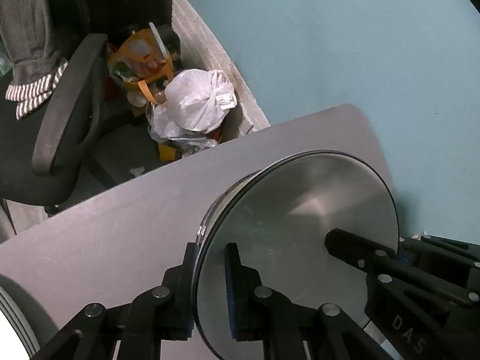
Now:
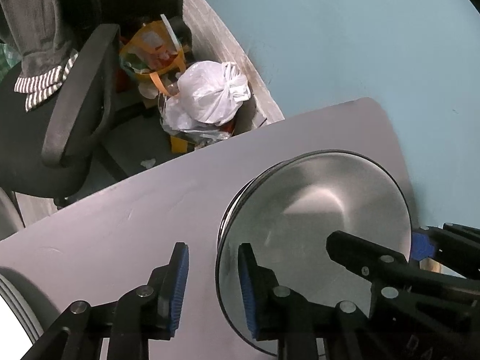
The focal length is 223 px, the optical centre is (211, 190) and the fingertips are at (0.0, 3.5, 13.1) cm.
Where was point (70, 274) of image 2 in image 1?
[61, 280]
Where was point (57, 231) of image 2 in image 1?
[48, 239]
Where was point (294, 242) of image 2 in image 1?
[279, 244]
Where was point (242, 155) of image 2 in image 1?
[229, 161]
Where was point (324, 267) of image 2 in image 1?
[307, 270]
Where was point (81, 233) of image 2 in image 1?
[72, 239]
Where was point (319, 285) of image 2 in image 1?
[303, 287]
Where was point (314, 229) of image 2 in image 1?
[301, 231]
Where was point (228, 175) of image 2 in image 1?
[212, 180]
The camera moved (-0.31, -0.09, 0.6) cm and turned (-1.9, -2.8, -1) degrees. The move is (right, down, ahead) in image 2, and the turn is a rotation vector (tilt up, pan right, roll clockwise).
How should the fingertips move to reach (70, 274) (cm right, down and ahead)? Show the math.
Match in image 1: (61, 280)
Lens distortion: too large to triangulate
Depth by eye ≈ 18.0 cm
Right of the camera ≈ -14.2 cm
Down from the camera ≈ 8.4 cm
From the fingertips = (right, down, depth) - fingertips = (-14.2, 8.4, 18.0) - (0.0, 3.5, 13.1) = (-14.2, 4.9, 4.9) cm
Between the fingers? no
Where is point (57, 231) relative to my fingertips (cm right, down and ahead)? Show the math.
Match in image 1: (48, 239)
Lens distortion: too large to triangulate
Depth by eye ≈ 18.3 cm
Right of the camera ≈ -15.5 cm
Down from the camera ≈ 4.1 cm
From the fingertips = (right, down, depth) - fingertips = (-15.5, 4.1, 18.3) - (0.0, 3.5, 13.1) = (-15.5, 0.6, 5.2) cm
Between the fingers? no
